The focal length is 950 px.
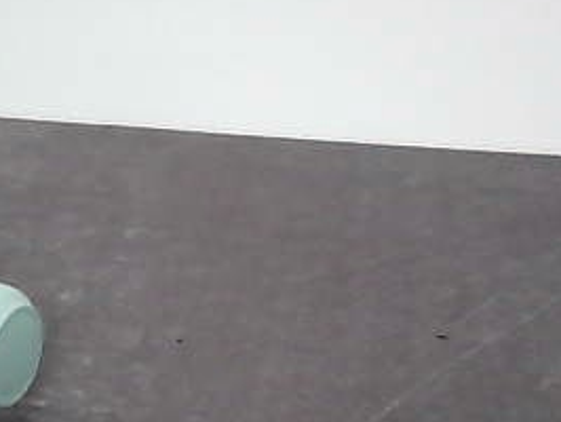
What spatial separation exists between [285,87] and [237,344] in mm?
326

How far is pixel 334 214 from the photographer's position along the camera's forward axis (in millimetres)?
604

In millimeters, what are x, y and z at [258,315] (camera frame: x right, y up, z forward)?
(-11, -52, 471)

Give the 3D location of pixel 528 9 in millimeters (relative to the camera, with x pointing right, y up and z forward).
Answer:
(172, 140, 702)

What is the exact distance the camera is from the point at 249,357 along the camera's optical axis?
17.05 inches

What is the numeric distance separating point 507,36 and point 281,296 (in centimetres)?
31.7

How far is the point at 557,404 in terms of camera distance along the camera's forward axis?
419 millimetres

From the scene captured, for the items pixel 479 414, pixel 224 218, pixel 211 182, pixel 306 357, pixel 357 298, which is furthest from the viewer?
pixel 211 182

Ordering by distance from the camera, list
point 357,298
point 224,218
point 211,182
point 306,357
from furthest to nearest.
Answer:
point 211,182
point 224,218
point 357,298
point 306,357

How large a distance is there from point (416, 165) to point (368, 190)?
0.068 m

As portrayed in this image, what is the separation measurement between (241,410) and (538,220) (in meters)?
0.294

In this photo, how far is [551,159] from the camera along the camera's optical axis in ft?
2.402

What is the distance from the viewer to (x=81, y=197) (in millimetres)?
601

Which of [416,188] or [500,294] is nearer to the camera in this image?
[500,294]

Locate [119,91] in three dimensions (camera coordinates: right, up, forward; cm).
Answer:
(-12.4, 9.2, 73.4)

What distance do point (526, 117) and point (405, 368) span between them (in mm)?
348

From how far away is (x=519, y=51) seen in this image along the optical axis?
2.339 feet

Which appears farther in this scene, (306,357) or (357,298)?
(357,298)

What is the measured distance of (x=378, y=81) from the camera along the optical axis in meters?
0.724

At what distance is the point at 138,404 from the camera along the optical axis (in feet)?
1.282

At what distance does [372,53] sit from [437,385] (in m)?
0.349

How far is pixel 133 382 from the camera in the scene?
0.406 metres

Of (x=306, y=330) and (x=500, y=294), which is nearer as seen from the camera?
(x=306, y=330)
